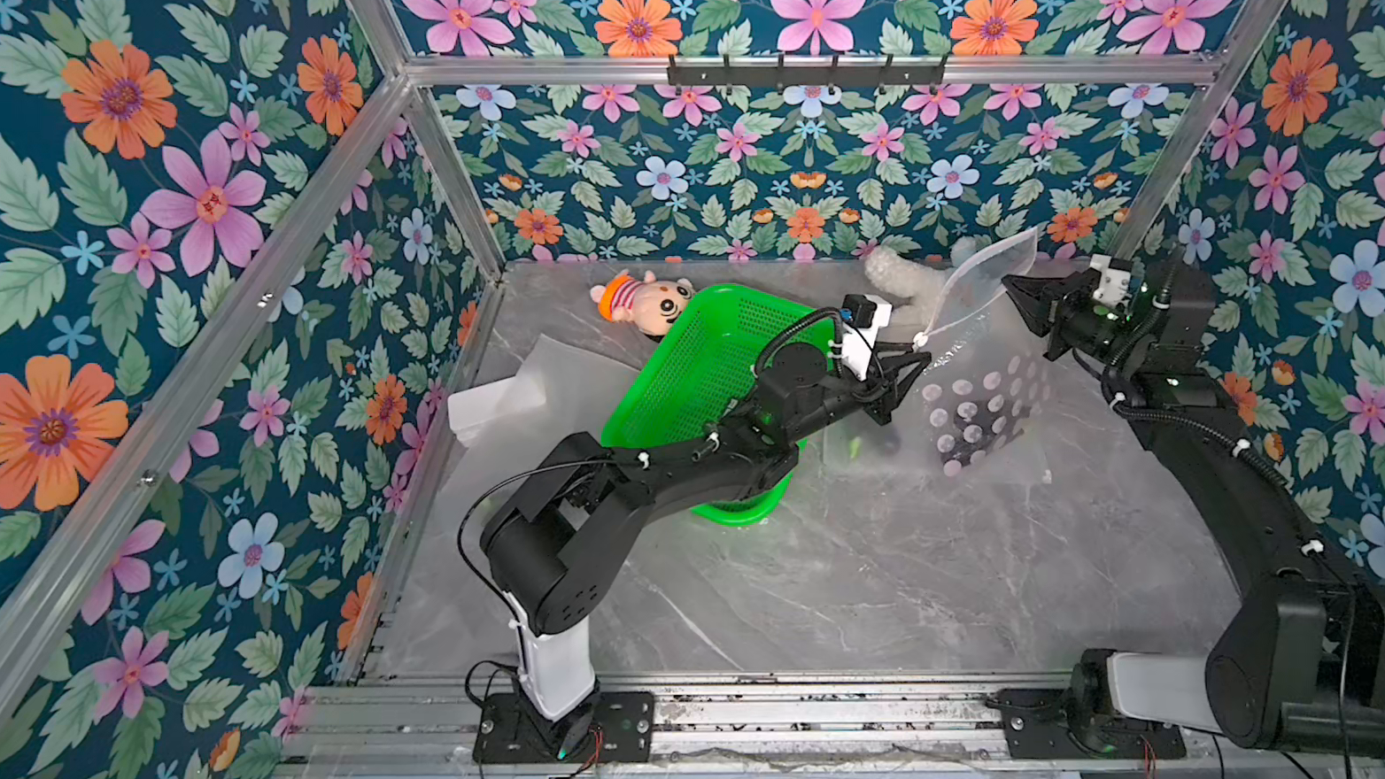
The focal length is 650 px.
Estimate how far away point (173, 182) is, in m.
0.616
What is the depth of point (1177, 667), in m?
0.554
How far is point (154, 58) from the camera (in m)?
0.594
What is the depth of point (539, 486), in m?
0.508
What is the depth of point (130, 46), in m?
0.574
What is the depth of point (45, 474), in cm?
50.8
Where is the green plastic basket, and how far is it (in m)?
(701, 361), 1.060 m
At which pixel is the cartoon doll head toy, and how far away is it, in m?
(656, 307), 1.057 m
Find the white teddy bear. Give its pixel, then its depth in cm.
(899, 281), 106.9 cm
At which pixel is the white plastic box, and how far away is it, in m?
(468, 411), 0.969 m
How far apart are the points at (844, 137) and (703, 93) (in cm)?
23.7
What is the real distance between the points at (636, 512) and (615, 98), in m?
0.730
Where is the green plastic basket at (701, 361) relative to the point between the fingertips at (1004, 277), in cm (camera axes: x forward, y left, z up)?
26.7, 39.9, -11.8
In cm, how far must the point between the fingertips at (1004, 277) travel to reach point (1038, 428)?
30.2
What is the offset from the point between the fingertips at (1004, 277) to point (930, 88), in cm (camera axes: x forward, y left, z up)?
14.9, 5.5, 28.6
